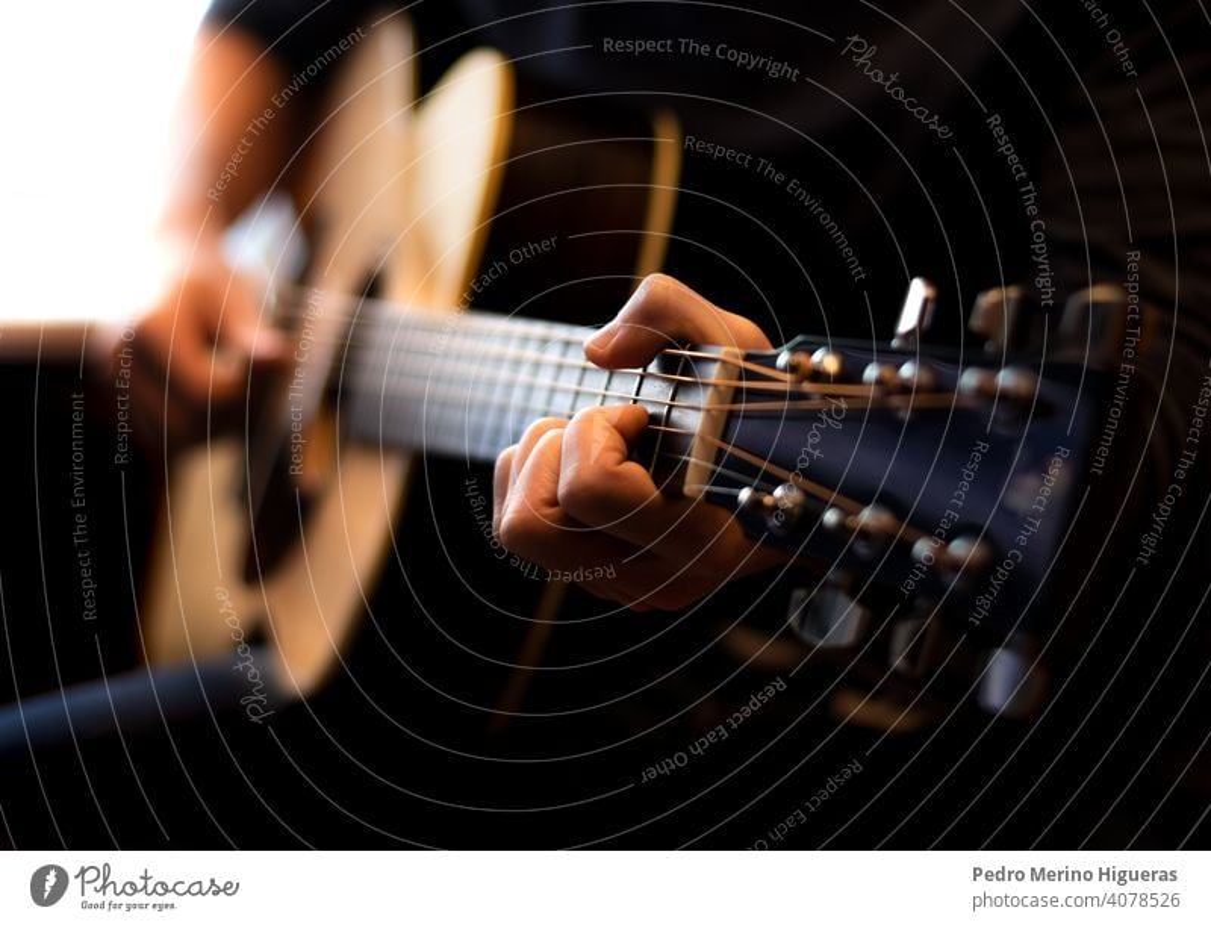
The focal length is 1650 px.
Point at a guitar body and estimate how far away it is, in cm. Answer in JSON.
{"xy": [409, 255], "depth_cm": 92.4}
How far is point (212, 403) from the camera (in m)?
0.918
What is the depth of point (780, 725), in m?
0.820
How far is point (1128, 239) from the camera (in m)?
0.770
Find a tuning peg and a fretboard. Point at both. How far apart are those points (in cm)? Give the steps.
Tuning peg: pixel (1096, 324), depth ≈ 56.3 cm
Fretboard: pixel (477, 380), depth ≈ 83.1 cm
Gap in the image plane ≈ 23.2 cm
Depth gap = 83.1 - 56.3 = 26.8 cm
Distance = sqrt(gap in the image plane^2 + depth gap^2) = sqrt(23.2^2 + 26.8^2) = 35.4 cm
